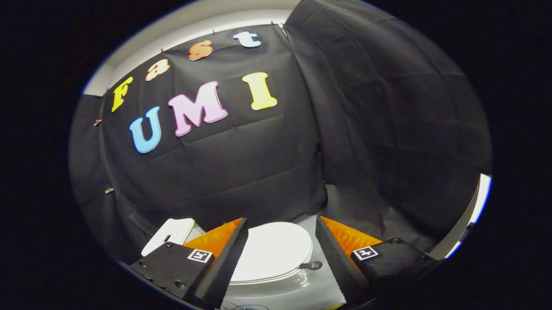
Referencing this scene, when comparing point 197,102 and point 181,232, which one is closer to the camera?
point 181,232

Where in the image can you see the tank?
(169, 235)

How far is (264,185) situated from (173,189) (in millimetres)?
618

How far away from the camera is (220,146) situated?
812 millimetres

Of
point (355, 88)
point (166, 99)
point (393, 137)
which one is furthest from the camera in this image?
point (166, 99)

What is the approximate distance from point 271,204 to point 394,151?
81.9 centimetres

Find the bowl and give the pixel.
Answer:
[279,286]

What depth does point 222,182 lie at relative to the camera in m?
0.832

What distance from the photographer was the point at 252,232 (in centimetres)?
55.0

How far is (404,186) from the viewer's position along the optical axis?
0.510 meters

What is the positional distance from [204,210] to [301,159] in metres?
0.768

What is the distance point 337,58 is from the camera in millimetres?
598

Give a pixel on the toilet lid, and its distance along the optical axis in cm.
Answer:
(272,250), 42.6 cm

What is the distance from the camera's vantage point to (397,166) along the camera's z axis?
0.538 metres

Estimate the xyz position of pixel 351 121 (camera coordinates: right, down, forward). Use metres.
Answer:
(0.417, -0.221, 0.720)

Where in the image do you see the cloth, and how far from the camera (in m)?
[243, 173], 0.854 m

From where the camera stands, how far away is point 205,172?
2.642 ft

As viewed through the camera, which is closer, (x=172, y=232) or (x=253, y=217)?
(x=172, y=232)

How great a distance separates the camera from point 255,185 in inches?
34.60

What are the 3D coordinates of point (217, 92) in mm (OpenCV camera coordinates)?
(-370, -447, 785)

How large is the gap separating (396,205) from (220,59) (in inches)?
61.95
